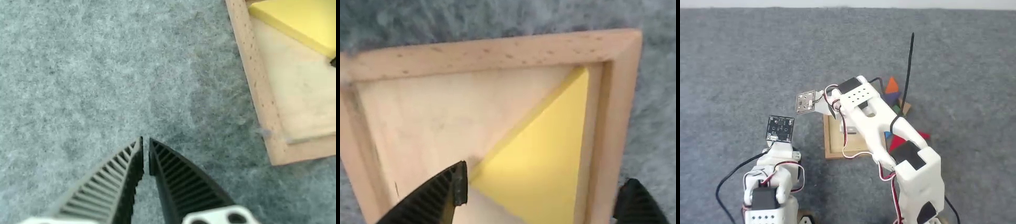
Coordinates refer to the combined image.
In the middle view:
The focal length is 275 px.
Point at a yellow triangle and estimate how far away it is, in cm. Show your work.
Pixel: (545, 164)
Endpoints: (493, 149), (580, 159)
Apparent span = √((580 - 493)² + (159 - 149)²) = 88 px
Real span ≈ 4.4 cm
Depth = focal length × real span / apparent span = 275 × 4.4 / 88 = 13.8 cm
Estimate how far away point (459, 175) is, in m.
0.11
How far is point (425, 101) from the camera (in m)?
0.13
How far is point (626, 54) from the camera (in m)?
0.12
